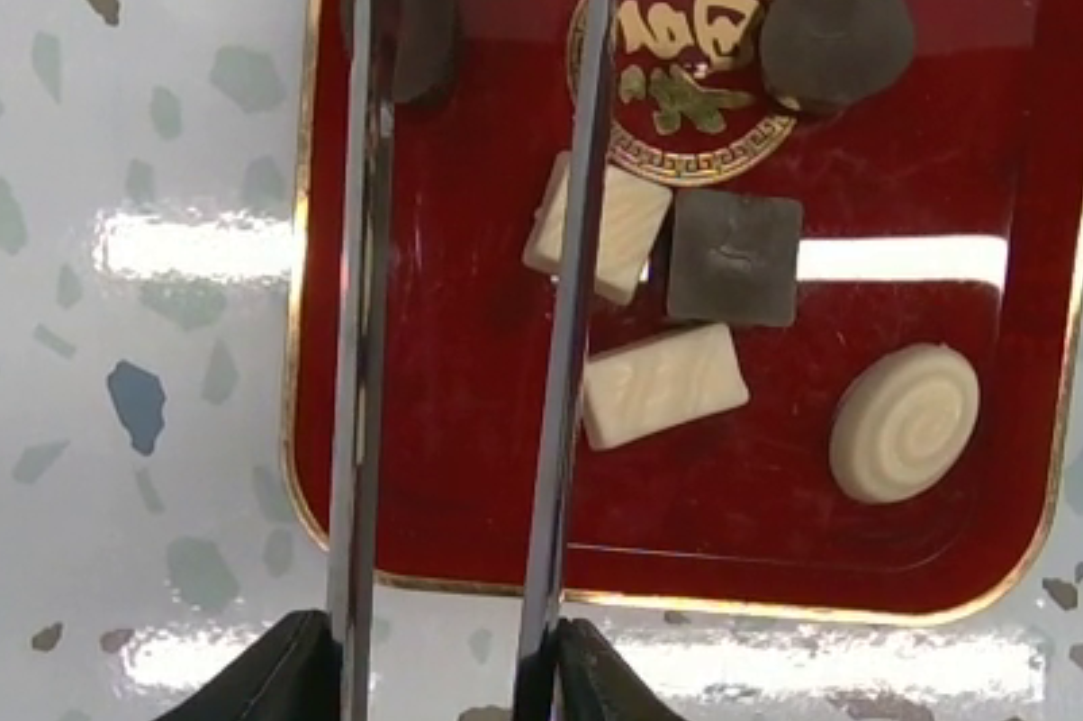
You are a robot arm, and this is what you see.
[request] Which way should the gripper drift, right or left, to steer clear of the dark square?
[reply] left
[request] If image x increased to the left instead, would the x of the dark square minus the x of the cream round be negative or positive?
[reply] positive
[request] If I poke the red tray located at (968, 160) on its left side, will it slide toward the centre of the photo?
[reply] no
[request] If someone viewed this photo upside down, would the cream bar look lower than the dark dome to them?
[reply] no
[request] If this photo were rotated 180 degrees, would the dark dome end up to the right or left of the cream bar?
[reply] left
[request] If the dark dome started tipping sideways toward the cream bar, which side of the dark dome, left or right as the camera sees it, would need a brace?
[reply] left
